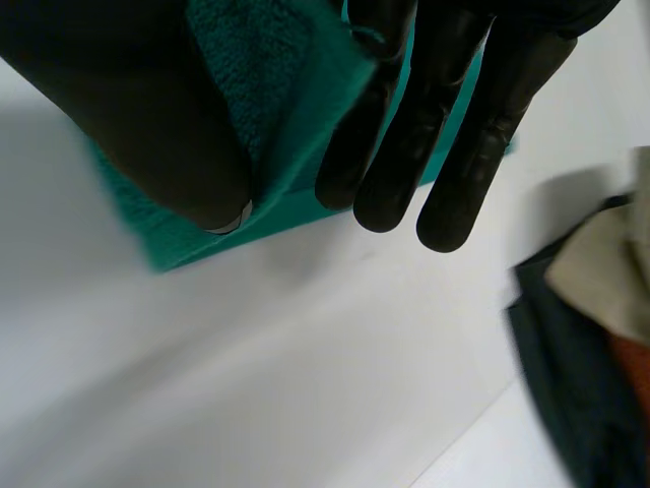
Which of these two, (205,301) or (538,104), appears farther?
(538,104)

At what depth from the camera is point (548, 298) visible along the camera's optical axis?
0.28 m

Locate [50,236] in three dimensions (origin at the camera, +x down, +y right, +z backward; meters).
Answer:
(-0.002, -0.106, -0.155)

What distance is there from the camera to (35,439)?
14.8 cm

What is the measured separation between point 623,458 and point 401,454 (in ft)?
0.59

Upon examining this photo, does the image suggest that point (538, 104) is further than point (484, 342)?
Yes

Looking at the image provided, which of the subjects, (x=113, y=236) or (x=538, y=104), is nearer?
(x=113, y=236)

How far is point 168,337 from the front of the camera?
0.571 feet

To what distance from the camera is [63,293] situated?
6.15 inches

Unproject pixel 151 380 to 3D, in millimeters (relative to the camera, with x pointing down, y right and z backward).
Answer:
(60, -72, -169)

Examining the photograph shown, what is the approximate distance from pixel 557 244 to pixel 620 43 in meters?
0.33

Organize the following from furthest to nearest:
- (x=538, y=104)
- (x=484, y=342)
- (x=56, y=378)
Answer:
(x=538, y=104) > (x=484, y=342) > (x=56, y=378)

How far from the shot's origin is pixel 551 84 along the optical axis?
366mm

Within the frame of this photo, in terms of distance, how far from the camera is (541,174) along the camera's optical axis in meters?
0.34

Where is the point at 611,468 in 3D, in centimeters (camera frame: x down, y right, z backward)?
(16.6, 21.2, -29.0)

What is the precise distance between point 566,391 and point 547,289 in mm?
76

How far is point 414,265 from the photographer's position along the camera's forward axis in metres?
0.25

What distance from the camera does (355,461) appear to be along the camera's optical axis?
0.704ft

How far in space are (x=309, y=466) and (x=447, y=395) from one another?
0.10 meters

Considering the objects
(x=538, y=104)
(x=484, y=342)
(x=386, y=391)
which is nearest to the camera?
(x=386, y=391)

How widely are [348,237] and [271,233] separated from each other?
0.153 ft

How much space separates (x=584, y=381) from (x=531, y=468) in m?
0.08

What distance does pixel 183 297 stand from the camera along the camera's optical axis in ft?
0.59
